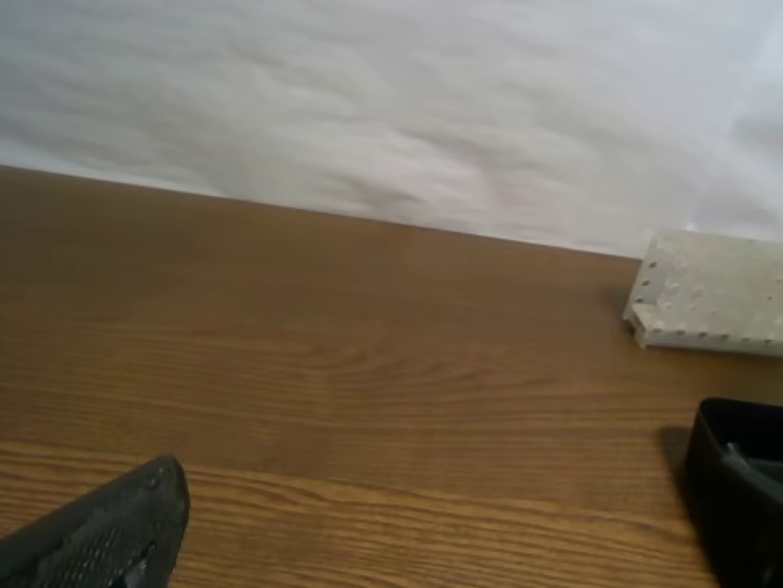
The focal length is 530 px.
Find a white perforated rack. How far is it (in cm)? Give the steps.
Position in the image: (743, 294)
Opposite edges: (738, 352), (749, 238)
Apparent span = √((749 − 738)² + (352 − 238)²) = 115 px
Physical span ≈ 10.4 cm
Depth = focal length × physical span / apparent span = 530 × 10.4 / 115 = 47.9 cm
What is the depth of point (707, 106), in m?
0.562
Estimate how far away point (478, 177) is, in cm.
61.0
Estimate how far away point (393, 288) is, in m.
0.506
